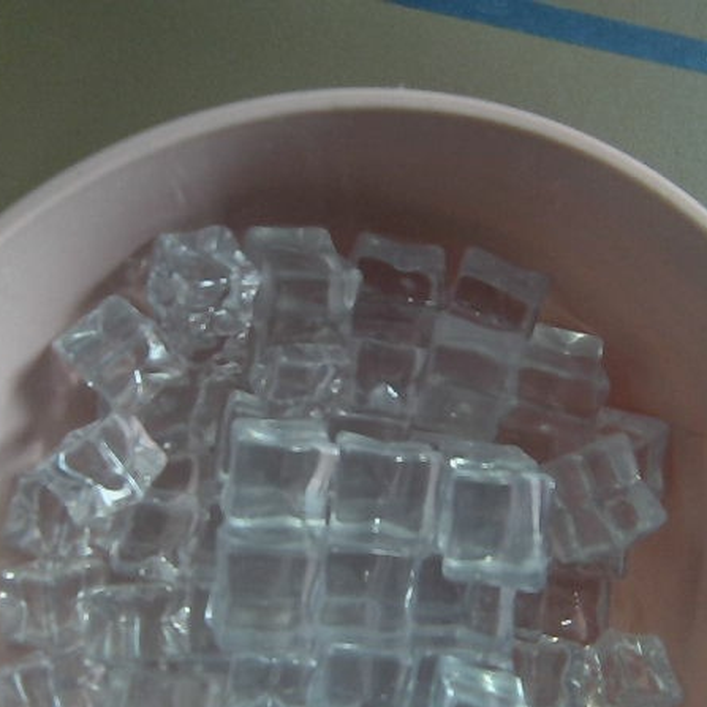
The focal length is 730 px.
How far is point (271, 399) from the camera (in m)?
0.173
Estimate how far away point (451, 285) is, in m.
0.184
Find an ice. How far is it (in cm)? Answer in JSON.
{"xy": [116, 348], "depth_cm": 16.5}
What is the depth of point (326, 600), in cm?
17.0
